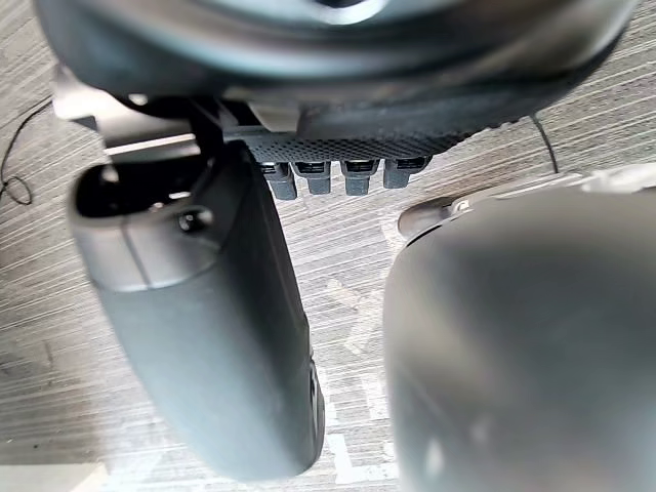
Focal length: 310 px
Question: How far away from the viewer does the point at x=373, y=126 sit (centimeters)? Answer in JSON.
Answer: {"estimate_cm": 6.4}

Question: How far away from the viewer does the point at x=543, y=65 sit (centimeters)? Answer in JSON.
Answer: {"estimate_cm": 4.9}

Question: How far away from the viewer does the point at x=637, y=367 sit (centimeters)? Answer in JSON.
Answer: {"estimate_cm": 10.5}

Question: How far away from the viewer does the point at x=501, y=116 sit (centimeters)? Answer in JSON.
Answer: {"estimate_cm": 6.1}

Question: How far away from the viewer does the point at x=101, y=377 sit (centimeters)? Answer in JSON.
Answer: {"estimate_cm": 90.1}

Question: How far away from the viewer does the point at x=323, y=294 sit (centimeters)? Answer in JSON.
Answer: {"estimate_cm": 68.6}

